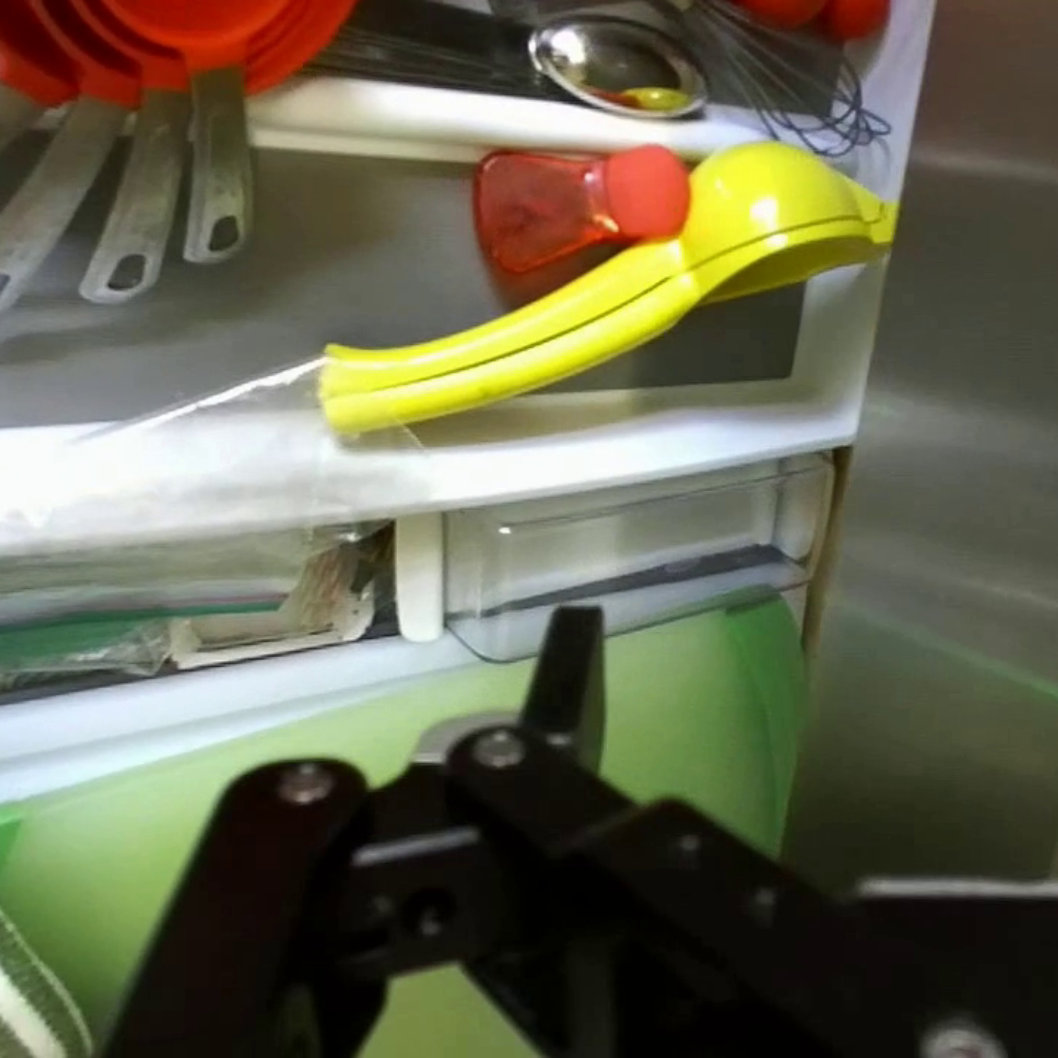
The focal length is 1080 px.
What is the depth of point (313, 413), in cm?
35.6
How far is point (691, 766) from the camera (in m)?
0.47
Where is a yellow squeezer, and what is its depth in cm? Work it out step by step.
Position in the image: (786, 222)
Opposite edges: (320, 389), (854, 182)
Size in the image = √((854 − 320)² + (389 − 182)²) = 573 px
Actual size ≈ 20.8 cm
Depth = focal length × actual size / size in the image = 1080 × 20.8 / 573 = 39.2 cm
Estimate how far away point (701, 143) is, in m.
0.41
